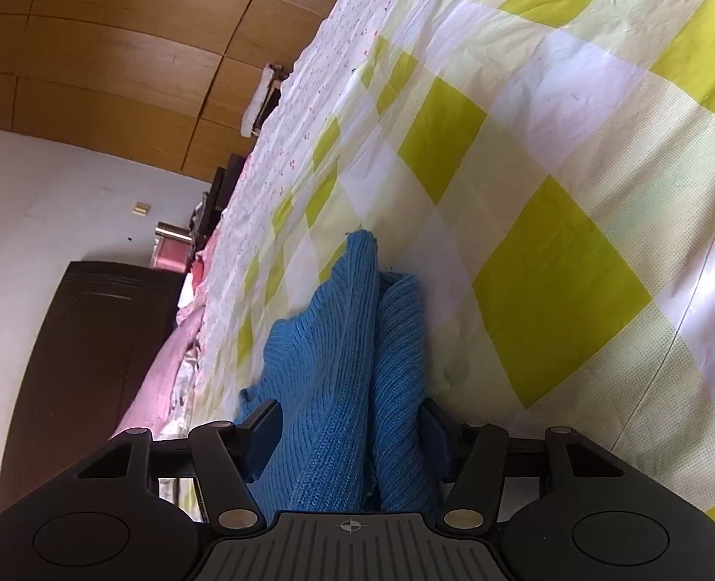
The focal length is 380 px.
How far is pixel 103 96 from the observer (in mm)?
1686

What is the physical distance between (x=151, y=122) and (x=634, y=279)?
8.015ft

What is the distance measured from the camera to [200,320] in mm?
1050

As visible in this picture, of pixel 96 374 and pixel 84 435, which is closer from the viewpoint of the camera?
pixel 84 435

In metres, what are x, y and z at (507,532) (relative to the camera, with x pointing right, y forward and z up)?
(0.024, 0.050, -0.038)

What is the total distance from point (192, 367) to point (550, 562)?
3.418ft

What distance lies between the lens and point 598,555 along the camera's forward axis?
0.040 meters

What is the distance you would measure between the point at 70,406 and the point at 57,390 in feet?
0.287

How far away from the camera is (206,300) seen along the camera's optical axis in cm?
108.6

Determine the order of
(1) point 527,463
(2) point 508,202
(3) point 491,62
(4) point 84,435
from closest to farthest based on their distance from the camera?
1. (1) point 527,463
2. (2) point 508,202
3. (3) point 491,62
4. (4) point 84,435

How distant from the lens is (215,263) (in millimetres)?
1124

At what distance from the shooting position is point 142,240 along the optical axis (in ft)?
5.742

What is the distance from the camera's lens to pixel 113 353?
1194 millimetres

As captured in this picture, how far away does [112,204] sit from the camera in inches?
70.37

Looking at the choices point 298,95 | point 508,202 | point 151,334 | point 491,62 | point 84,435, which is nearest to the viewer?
point 508,202

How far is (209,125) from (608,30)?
229.5cm

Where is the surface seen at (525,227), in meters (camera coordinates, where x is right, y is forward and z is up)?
(0.058, 0.124, 0.022)

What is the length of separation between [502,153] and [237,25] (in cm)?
208.2

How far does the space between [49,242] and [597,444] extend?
2.064m

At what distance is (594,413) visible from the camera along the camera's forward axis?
0.286 ft

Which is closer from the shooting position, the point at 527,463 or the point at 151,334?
the point at 527,463

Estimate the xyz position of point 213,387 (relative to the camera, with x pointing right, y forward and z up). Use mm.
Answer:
(-266, 660, -177)

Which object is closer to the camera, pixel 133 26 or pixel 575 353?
pixel 575 353
